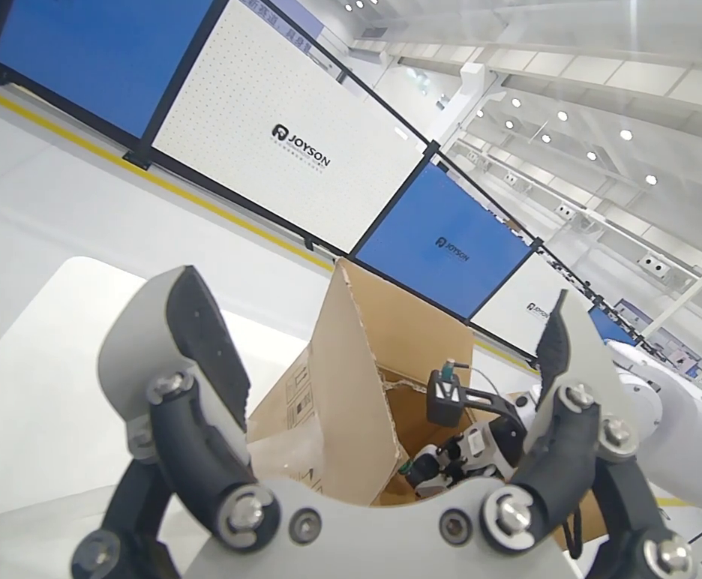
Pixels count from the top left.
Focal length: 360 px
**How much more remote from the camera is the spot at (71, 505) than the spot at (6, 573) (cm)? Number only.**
5.9

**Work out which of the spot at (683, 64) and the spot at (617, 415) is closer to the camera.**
spot at (617, 415)

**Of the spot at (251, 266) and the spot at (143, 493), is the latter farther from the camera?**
No

